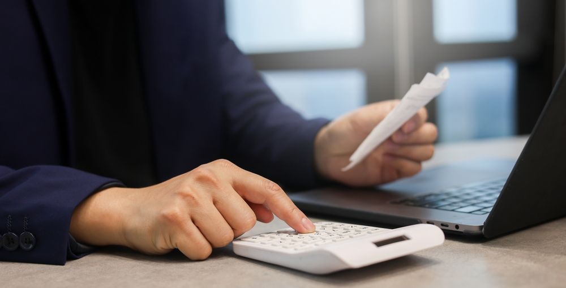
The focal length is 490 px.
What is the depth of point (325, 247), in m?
0.437
